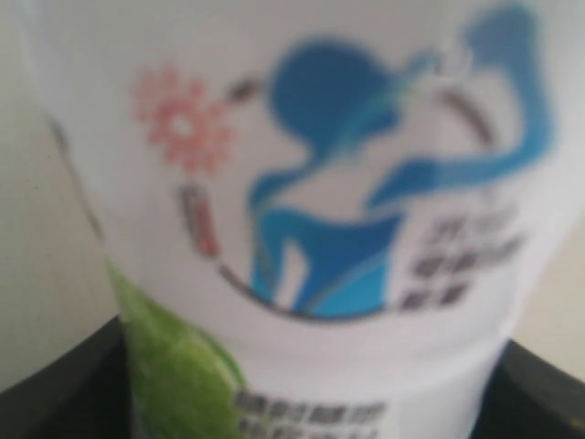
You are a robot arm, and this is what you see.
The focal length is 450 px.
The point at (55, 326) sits 15cm from the camera.
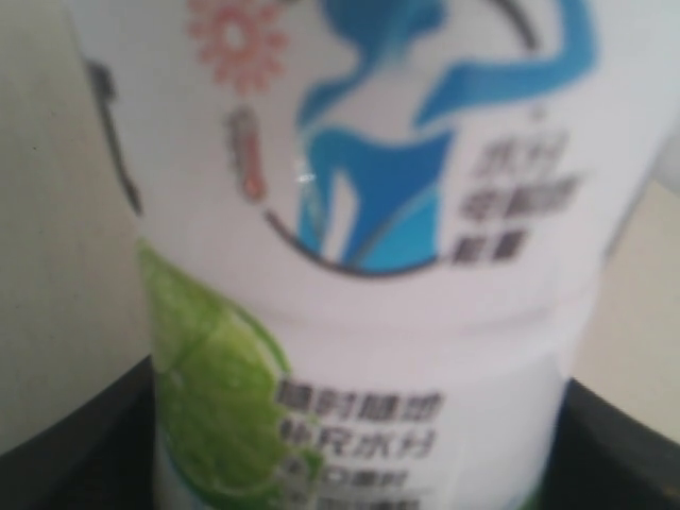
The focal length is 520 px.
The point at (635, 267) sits 25cm from the camera.
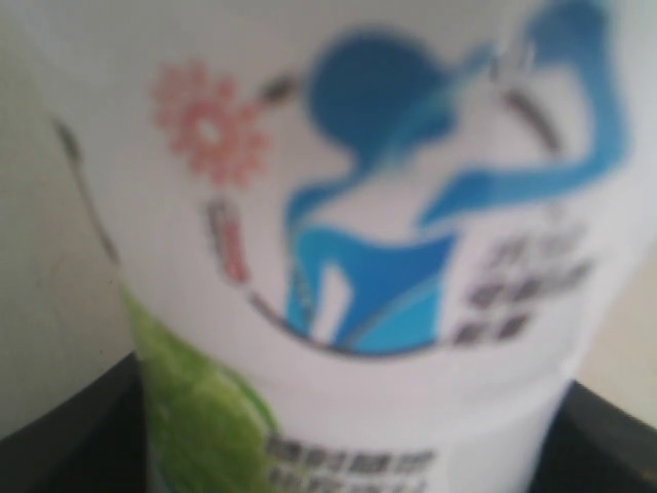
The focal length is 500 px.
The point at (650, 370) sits 21cm from the camera.
